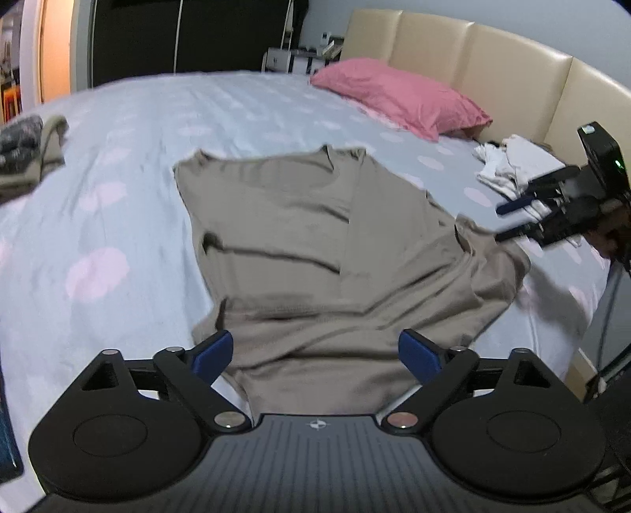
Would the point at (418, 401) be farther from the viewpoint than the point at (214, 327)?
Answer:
no
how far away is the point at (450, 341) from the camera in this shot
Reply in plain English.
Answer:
Approximately 241 mm.
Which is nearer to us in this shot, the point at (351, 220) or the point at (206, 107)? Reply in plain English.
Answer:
The point at (351, 220) is in front.
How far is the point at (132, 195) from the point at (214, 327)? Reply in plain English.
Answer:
235 mm
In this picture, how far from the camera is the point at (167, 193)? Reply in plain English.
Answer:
I'd say 328 mm.
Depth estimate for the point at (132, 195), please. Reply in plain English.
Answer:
313 mm or so.
